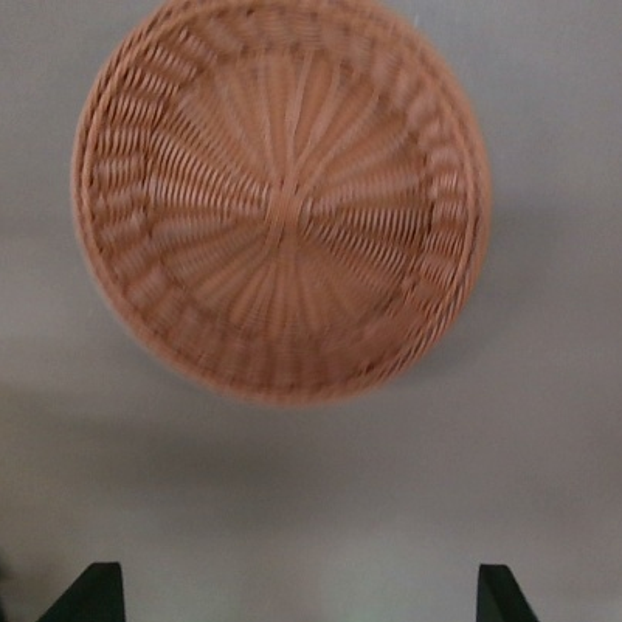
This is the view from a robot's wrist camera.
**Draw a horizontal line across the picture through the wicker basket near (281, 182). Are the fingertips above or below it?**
below

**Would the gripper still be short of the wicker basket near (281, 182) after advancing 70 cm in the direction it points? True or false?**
false

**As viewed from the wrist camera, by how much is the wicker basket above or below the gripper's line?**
up: 15.1 cm

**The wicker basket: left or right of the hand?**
left

